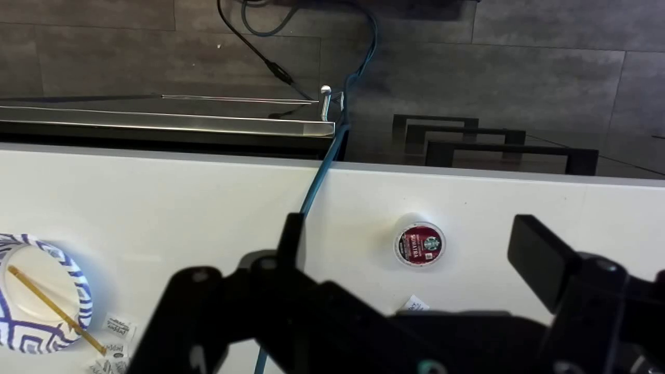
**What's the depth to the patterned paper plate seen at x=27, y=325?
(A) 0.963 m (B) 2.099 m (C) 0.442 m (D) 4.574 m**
(C) 0.442 m

